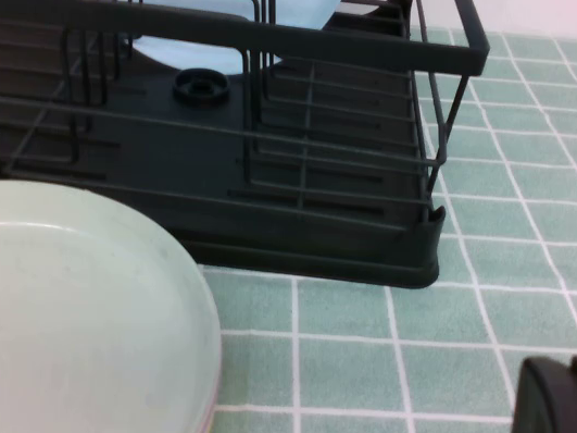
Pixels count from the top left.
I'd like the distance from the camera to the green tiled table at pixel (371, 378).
Approximately 0.266 meters.

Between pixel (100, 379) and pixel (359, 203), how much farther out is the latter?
Approximately 0.092 meters.

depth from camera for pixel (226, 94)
Approximately 0.395 meters.

